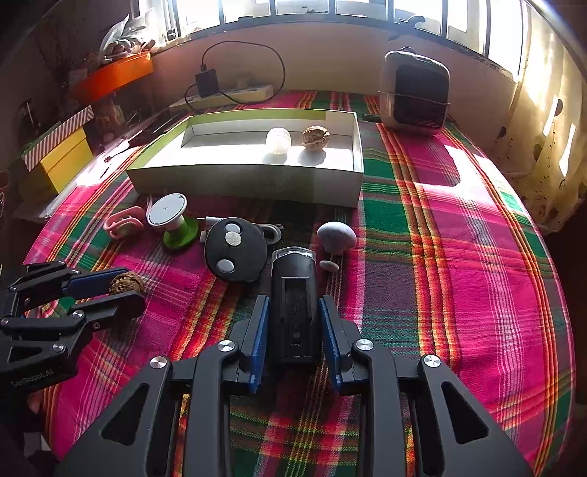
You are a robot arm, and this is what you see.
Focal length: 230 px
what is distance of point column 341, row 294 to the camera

approx. 13.5 cm

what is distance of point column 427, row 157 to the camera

approx. 24.2 cm

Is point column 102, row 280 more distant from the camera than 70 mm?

yes

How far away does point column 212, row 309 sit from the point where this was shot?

approx. 13.2 cm

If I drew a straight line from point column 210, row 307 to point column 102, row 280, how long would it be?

approx. 8.9 cm

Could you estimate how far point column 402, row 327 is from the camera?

approx. 11.7 cm

